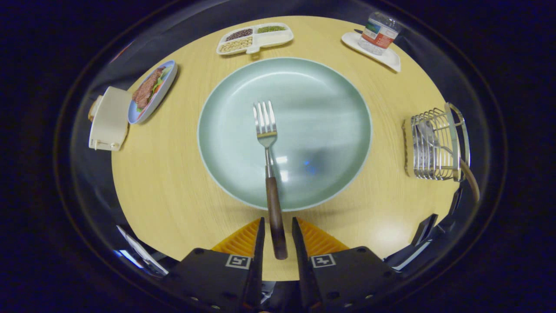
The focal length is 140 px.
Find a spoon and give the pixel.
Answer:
(428, 130)

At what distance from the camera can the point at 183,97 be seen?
0.601 feet

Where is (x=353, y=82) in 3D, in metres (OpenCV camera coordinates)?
(0.108, -0.131, 0.158)

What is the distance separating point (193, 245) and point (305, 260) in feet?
0.725

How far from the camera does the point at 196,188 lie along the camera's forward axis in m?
0.165

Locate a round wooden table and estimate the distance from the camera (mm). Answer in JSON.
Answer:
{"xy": [165, 182], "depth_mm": 171}

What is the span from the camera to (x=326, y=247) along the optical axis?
0.081m

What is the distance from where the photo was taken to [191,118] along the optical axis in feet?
0.575

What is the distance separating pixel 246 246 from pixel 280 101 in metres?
0.178

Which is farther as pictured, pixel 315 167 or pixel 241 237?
pixel 315 167

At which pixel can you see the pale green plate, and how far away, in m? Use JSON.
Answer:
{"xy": [339, 100], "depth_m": 0.150}

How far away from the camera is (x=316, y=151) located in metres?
0.152

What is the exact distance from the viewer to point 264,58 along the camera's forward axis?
176mm

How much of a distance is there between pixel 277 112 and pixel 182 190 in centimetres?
18.7

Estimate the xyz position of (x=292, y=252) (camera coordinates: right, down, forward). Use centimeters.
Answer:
(1.5, 14.6, 14.9)

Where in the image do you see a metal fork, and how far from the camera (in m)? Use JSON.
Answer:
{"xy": [266, 130], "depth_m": 0.158}

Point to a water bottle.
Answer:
[378, 32]

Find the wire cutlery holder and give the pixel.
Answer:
[436, 145]

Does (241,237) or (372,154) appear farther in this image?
(372,154)

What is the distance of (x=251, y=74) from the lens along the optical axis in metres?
0.153

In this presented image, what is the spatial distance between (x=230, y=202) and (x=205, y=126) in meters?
0.113

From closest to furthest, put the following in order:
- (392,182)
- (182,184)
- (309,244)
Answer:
(309,244) < (392,182) < (182,184)

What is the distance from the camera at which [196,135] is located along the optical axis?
0.563 ft
